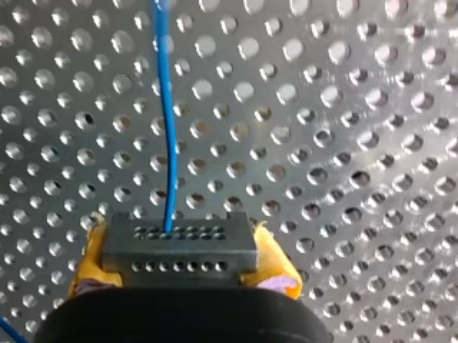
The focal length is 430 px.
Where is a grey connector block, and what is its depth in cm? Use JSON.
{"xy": [198, 256], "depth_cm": 11.6}
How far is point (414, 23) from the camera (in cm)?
18.7
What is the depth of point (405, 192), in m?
0.21
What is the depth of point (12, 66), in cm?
21.9
